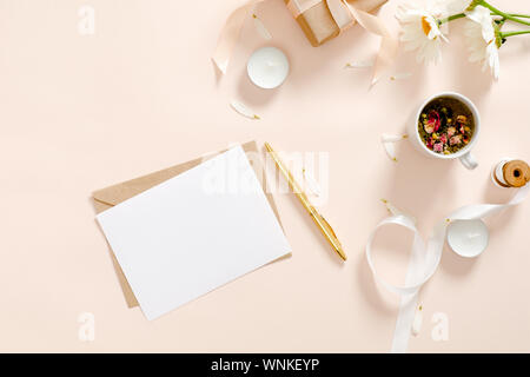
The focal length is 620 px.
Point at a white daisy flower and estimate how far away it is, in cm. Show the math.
Location: (483, 39)
Opposite edges: (476, 7), (496, 79)
Size in pixels = sqrt((496 - 476)**2 + (79 - 7)**2) = 75 px
Physical size ~ 6.6 cm
Depth = focal length * physical size / size in pixels = 620 * 6.6 / 75 = 54.6 cm
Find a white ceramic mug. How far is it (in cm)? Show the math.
Location: (462, 152)
Opposite edges: (417, 111), (477, 163)
Size in pixels = sqrt((477 - 417)**2 + (163 - 111)**2) = 79 px
Physical size ~ 7.0 cm
Depth = focal length * physical size / size in pixels = 620 * 7.0 / 79 = 54.9 cm
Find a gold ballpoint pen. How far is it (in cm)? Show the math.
Location: (307, 204)
Opposite edges: (265, 143), (345, 259)
Size in pixels = sqrt((345 - 265)**2 + (259 - 143)**2) = 141 px
Physical size ~ 13.4 cm
Depth = focal length * physical size / size in pixels = 620 * 13.4 / 141 = 58.9 cm
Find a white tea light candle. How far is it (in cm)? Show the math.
Location: (267, 67)
Opposite edges: (258, 85), (278, 48)
Size in pixels = sqrt((278 - 258)**2 + (85 - 48)**2) = 42 px
Physical size ~ 3.9 cm
Depth = focal length * physical size / size in pixels = 620 * 3.9 / 42 = 57.6 cm
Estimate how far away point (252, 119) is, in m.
0.587
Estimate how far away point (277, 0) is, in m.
0.583
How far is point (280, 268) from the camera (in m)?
0.596
